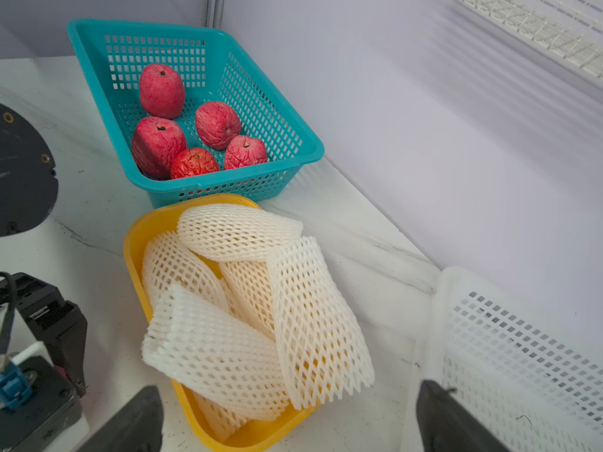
How far ahead along the tool axis is the smooth yellow plastic tray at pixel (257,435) from the TCP? Use inches.
About 3.4 inches
the move, not forward, that aims the claw at the smooth yellow plastic tray? Use inches.
Left 1.0 inches and down 6.4 inches
